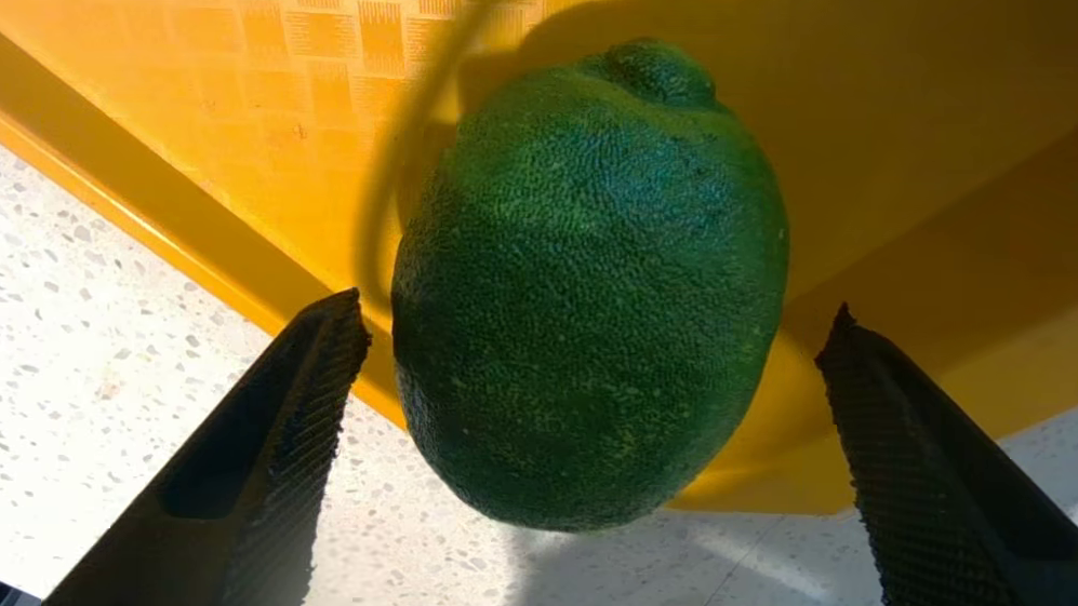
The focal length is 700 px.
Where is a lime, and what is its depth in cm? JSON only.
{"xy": [589, 288], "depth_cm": 8.7}
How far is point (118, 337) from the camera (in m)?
0.174
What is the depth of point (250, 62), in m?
0.128
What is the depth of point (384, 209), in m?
0.146
